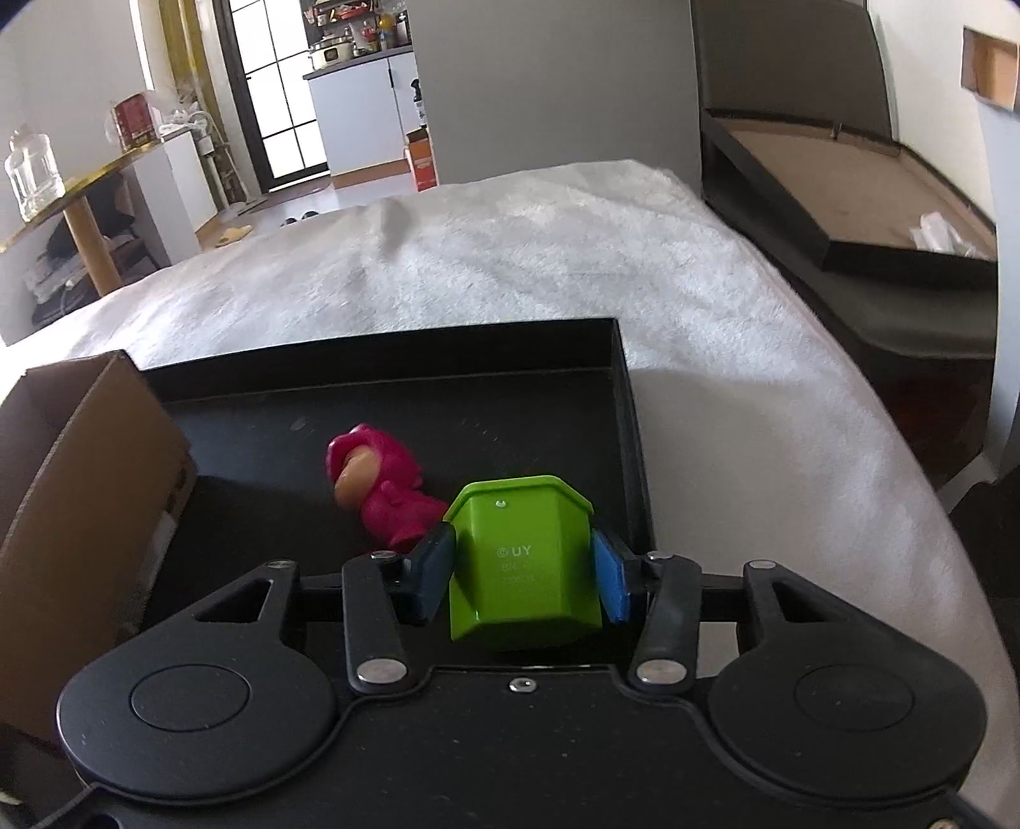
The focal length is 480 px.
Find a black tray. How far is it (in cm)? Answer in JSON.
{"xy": [515, 398], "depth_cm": 25.1}
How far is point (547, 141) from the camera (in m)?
1.300
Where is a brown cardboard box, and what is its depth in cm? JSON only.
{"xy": [118, 490], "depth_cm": 16.5}
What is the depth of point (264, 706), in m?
0.045
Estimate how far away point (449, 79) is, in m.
1.133
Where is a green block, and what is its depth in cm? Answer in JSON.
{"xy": [522, 585], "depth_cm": 11.3}
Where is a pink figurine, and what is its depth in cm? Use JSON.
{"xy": [377, 479], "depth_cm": 18.9}
